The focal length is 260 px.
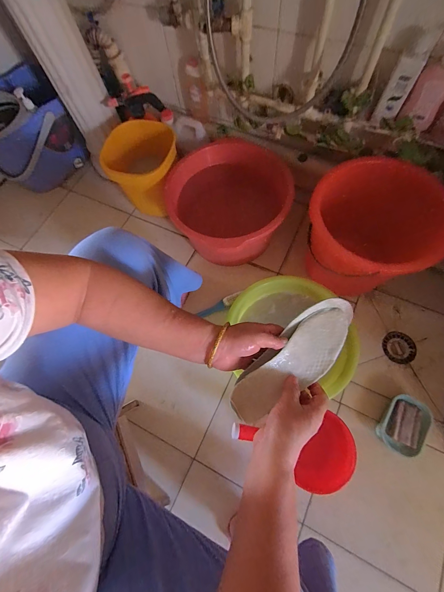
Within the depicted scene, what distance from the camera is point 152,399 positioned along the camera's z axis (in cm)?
74.8

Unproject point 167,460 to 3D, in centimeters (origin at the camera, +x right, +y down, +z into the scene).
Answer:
(-14.2, 43.4, 68.1)

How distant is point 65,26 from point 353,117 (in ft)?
2.878

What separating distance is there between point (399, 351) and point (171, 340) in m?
0.716

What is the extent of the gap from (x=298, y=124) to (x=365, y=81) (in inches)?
6.74

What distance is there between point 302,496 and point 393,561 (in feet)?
0.707

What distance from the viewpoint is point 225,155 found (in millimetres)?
827

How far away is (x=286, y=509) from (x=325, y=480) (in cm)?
41.1

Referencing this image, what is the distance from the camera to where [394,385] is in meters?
0.717

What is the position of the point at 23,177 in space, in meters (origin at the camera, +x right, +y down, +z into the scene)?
(-0.795, -0.474, 1.038)

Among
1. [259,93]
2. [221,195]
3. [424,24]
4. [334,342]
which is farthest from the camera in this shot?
[221,195]

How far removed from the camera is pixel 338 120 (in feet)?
2.096

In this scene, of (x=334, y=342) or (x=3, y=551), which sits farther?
(x=334, y=342)

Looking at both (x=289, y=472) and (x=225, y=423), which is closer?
(x=289, y=472)

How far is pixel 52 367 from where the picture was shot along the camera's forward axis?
38.2 cm

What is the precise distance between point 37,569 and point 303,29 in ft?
3.107

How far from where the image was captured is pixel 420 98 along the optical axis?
22.11 inches

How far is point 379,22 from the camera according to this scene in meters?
0.501

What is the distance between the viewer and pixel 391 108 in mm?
581

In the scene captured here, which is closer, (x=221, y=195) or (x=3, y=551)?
(x=3, y=551)

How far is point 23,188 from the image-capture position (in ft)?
3.514

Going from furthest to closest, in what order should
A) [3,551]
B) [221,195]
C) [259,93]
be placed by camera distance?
[221,195], [259,93], [3,551]

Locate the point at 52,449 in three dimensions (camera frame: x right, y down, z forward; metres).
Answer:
(-0.143, 0.130, 0.219)
